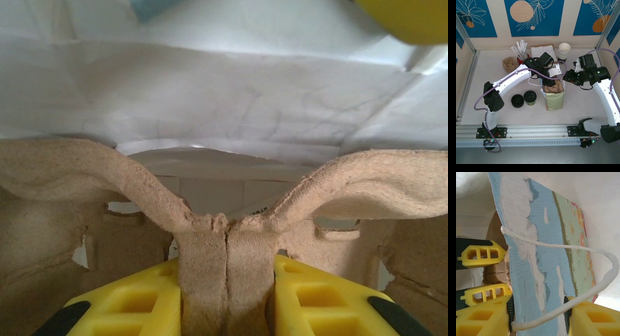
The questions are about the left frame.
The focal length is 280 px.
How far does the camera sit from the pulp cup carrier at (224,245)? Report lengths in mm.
66 mm.

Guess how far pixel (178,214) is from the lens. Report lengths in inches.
2.6 in.

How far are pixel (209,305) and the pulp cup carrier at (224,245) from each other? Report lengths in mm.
15 mm.

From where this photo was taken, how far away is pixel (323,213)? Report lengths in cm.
8.8 cm.

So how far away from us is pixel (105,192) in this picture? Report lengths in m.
0.086 m.

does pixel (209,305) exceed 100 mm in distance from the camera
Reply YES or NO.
NO.

